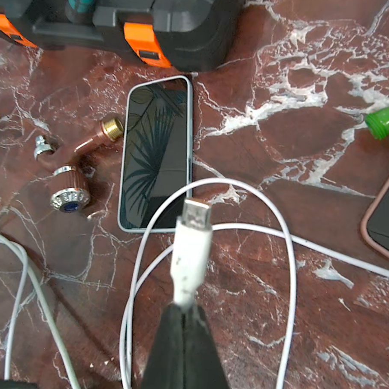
The longest side of the phone at (158, 156) is approximately 13.5cm.
From the look of it, the phone at (158, 156) is 28.9cm from the camera.
The depth of the brown tap at (73, 181) is 28.9cm.
